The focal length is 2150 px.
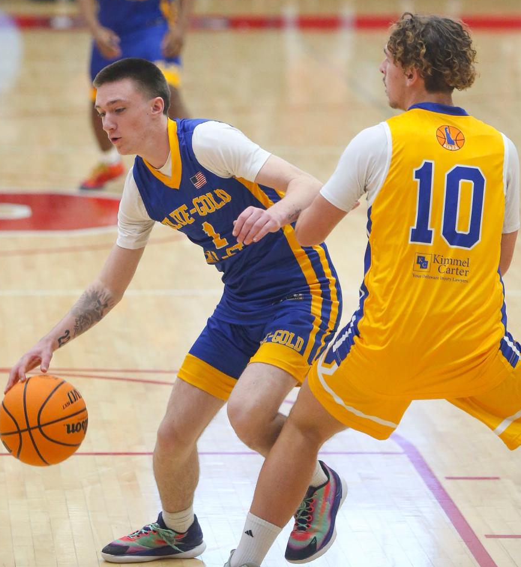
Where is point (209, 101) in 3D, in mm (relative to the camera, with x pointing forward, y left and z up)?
(25050, 598, 2120)

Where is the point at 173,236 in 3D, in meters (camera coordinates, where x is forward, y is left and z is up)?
(16.19, 0.65, 0.36)

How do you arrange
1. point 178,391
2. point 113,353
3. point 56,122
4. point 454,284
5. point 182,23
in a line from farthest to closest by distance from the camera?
point 56,122 > point 182,23 > point 113,353 > point 178,391 > point 454,284

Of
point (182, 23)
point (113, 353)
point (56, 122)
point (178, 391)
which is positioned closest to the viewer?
point (178, 391)

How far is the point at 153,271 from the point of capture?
14602 mm

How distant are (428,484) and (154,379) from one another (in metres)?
2.49

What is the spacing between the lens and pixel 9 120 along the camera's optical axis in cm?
2336

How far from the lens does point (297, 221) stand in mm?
6535

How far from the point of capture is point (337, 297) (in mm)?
7758

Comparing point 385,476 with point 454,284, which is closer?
point 454,284

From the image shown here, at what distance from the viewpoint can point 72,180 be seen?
18.8 meters

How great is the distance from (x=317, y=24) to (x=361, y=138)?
32.4m

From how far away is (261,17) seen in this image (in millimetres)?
39694

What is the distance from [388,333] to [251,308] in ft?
4.90

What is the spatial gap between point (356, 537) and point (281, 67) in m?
22.3

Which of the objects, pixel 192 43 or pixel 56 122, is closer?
pixel 56 122

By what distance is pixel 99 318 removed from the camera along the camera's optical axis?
7871 millimetres

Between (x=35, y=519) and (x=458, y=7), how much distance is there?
3473 centimetres

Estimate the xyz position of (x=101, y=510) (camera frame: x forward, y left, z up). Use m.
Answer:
(8.47, 0.63, -0.89)

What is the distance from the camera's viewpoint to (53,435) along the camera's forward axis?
7296 mm

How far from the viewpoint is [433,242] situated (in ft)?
19.8

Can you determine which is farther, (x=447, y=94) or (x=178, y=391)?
(x=178, y=391)

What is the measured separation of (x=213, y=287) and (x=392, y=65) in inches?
304
